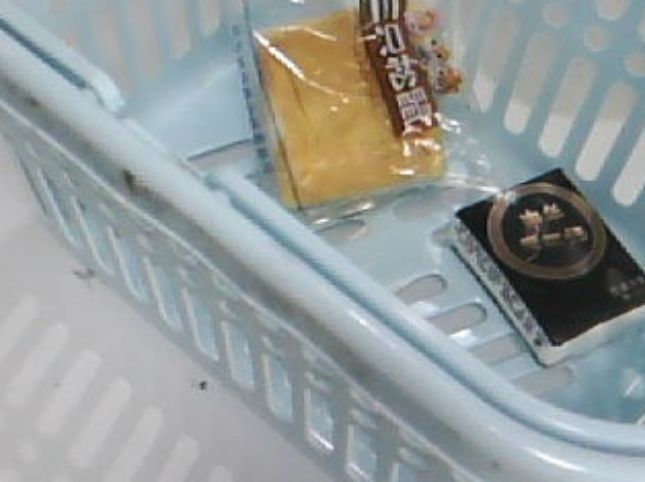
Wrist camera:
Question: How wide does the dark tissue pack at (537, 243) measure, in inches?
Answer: 2.9 inches

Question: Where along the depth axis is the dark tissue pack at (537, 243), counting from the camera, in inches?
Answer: 16.3 inches

